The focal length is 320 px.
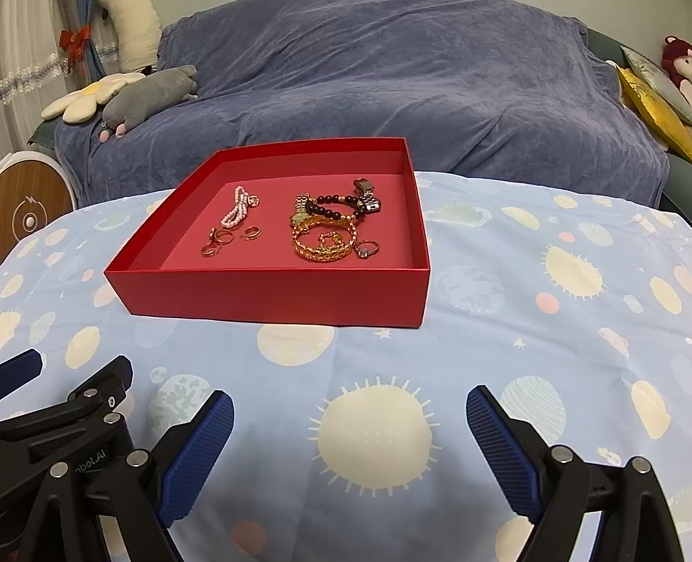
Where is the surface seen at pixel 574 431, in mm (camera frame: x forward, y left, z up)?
(137, -137, -87)

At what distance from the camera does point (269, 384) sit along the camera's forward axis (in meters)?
0.181

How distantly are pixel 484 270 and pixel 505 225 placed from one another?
0.264ft

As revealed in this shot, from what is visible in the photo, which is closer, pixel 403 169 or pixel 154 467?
pixel 154 467

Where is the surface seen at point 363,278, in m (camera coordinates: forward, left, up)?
(0.178, -0.010, 0.001)

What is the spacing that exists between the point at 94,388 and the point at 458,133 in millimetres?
851

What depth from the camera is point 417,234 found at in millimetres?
227

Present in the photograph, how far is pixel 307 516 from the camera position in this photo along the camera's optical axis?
122 mm

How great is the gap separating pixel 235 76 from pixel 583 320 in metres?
1.391

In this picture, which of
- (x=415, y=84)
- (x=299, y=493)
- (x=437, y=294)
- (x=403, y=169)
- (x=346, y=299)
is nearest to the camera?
(x=299, y=493)

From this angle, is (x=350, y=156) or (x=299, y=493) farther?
(x=350, y=156)

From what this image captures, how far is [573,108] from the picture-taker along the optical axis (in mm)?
752

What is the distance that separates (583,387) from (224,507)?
22.8 cm

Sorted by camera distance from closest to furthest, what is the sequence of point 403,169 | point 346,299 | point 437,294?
1. point 346,299
2. point 437,294
3. point 403,169

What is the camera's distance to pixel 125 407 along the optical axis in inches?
6.52

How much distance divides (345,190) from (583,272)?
10.38 inches

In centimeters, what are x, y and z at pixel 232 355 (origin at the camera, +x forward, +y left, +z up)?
(19.7, 7.6, -4.9)

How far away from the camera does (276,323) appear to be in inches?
8.47

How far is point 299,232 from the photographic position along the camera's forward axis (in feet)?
0.938

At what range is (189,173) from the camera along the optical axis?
85.1cm

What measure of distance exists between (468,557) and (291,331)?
6.88 inches

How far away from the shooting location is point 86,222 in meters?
0.384

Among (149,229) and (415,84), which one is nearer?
(149,229)
